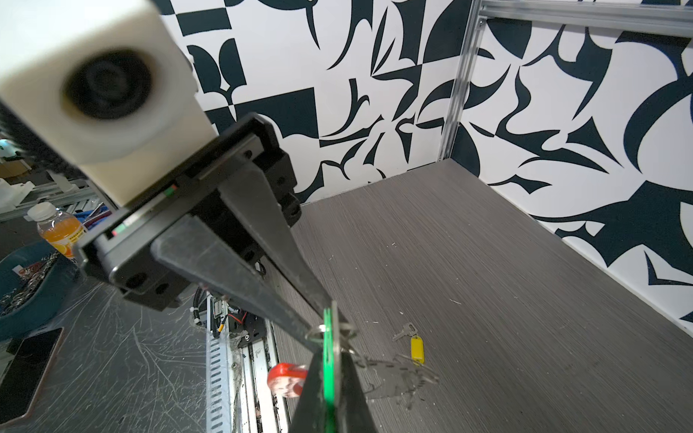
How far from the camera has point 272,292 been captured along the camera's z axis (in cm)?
10.8

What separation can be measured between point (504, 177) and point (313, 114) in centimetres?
59.6

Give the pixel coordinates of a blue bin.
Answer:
[23, 290]

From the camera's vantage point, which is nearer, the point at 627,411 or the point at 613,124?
the point at 627,411

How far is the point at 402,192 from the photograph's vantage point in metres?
0.81

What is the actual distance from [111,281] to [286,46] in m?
0.63

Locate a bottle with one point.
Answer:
(60, 231)

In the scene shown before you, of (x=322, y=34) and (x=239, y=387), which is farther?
(x=322, y=34)

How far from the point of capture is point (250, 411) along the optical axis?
16.00 inches

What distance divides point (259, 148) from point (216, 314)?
48.1cm

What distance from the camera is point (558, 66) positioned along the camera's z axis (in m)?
0.60

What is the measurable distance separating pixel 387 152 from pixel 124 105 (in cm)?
86.7

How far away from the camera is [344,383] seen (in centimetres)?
7.4

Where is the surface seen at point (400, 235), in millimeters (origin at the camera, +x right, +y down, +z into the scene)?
(140, 49, 677)

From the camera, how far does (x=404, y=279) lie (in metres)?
0.58

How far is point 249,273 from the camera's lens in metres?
0.11

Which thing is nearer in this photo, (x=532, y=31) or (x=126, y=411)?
(x=126, y=411)

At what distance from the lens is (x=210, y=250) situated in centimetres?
10.2

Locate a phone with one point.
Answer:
(23, 374)

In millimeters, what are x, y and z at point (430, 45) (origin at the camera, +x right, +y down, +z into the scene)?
(232, -449, 729)

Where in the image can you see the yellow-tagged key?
(415, 346)

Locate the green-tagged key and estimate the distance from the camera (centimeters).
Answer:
(329, 367), 7.2 centimeters
